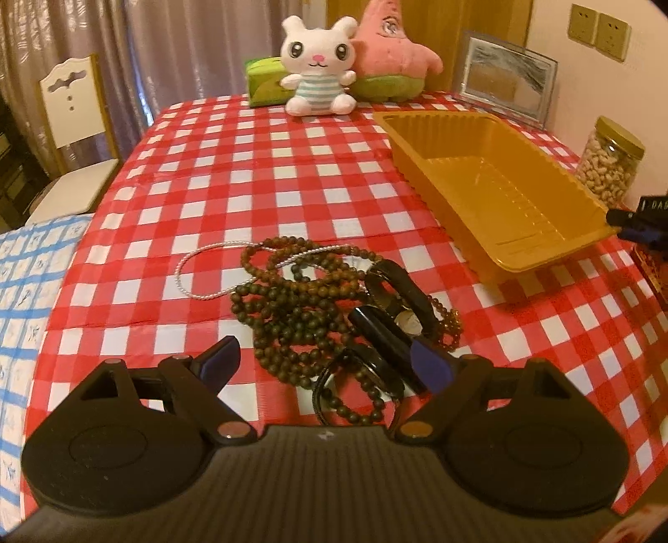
Q: Distance from camera to the spot at pixel [331, 293]: does it exceed 94 mm? Write 1 for yes and 0 for no.
A: 1
Q: Distance of the spot at pixel [314, 323] from the lens? Use mm.
A: 209 mm
Q: If you measured from the camera, how much farther would the spot at pixel [188, 84] be than the spot at pixel [311, 72]? Use mm.
A: 758 mm
Q: how far away is the spot at pixel [311, 72] from the spot at pixel [331, 293]
Use mm.
A: 379 mm
Q: What's the z-distance of the spot at pixel [98, 110] from the camera? Use mm.
A: 911 mm
Q: How distant is the spot at pixel [98, 110] from the spot at pixel [188, 84]? Use mm.
A: 452 mm
Q: From this vantage point, how far off is the spot at pixel [228, 82]? Use mm.
A: 1220 mm
